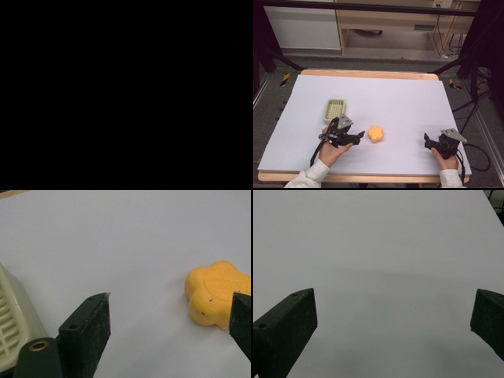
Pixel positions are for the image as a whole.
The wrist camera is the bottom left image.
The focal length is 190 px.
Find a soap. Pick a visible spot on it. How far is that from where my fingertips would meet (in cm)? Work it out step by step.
Where the fingertips would meet: at (166, 307), depth ≈ 11.4 cm
Soap: at (219, 291), depth ≈ 15.8 cm
Ahead = object depth − fingertip depth = 15.8 − 11.4 = 4.4 cm
Right of the fingertips ≈ 4.9 cm
Down from the fingertips ≈ -1.0 cm
Straight-line distance = √(ahead² + right² + down²) = √(4.4² + 4.9² + (-1.0)²) = 6.7 cm
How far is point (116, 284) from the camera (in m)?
0.205
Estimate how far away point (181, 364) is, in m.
0.157
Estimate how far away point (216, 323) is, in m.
0.165
